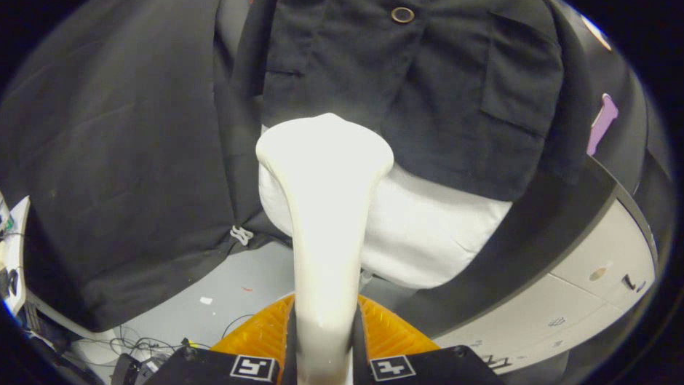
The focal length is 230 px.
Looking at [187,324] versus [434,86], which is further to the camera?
[187,324]

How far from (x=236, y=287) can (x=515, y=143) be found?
1184 millimetres

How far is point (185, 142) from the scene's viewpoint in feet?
2.37

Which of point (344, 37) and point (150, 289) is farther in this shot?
point (150, 289)

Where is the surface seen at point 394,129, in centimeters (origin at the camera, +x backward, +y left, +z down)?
(-23.8, -5.6, -7.8)

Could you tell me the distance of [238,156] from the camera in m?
0.99

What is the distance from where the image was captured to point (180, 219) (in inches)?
34.14

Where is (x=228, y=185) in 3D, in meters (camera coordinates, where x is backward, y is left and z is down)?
(-1.060, 0.554, -0.046)

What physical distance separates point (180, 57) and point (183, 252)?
1.02 m

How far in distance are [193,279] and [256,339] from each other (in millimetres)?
1198

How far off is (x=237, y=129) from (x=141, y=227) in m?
0.64

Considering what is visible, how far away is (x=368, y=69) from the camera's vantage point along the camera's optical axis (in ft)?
0.67

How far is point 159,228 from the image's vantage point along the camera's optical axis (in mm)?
778

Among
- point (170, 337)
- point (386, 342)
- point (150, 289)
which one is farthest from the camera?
point (150, 289)

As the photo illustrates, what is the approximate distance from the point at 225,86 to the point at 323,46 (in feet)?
2.31

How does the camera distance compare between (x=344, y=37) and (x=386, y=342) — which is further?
(x=344, y=37)

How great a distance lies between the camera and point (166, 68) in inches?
19.05

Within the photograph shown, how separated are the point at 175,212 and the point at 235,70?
0.84 metres

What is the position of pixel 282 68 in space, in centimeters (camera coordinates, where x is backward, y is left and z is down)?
(-23.1, 6.6, -16.9)

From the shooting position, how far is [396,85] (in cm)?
20.6

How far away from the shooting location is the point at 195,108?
68.0 centimetres

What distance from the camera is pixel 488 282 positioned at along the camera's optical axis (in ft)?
1.24

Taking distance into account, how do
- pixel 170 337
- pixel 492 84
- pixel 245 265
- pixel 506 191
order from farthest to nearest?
1. pixel 245 265
2. pixel 170 337
3. pixel 506 191
4. pixel 492 84
